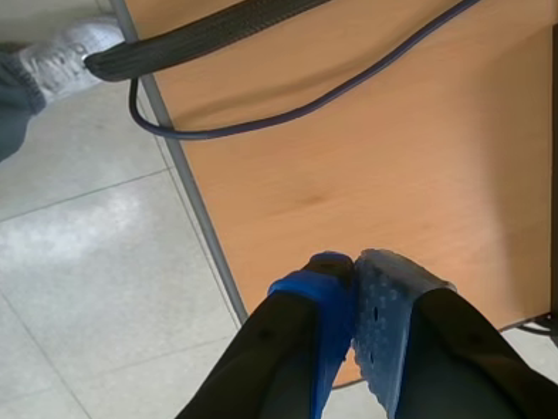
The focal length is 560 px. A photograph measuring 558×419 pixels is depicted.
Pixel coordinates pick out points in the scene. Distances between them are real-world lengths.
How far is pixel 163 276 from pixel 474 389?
3.947 feet

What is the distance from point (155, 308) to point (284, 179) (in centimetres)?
100.2

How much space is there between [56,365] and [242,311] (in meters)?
1.11

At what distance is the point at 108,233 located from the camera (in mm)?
1185

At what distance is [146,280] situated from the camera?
1.25 m

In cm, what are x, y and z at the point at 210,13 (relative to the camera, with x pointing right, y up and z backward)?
(-3.6, 10.4, -31.0)

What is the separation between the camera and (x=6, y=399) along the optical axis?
1.39m

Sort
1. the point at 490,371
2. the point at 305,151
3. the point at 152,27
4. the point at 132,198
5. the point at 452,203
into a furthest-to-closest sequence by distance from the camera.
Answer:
1. the point at 132,198
2. the point at 452,203
3. the point at 305,151
4. the point at 152,27
5. the point at 490,371

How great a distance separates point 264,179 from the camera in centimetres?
35.6

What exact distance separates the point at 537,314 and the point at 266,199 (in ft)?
0.79

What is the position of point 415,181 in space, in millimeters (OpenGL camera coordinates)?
(89, 18, -366)

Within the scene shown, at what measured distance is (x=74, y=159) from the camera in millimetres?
1103

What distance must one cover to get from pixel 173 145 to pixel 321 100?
9.2 cm

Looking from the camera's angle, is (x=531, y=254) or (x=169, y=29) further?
(x=531, y=254)

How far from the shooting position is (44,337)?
1302mm

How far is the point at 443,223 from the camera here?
38.3 centimetres

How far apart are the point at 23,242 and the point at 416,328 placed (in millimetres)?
1217

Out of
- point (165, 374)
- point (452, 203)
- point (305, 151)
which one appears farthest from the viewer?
point (165, 374)

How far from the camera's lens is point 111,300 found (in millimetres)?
1265

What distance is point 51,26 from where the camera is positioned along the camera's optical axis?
1.01 m

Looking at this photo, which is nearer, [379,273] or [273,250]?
[379,273]

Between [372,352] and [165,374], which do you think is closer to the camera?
[372,352]

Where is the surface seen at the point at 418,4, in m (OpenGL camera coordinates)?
(0.077, 0.113, -0.316)
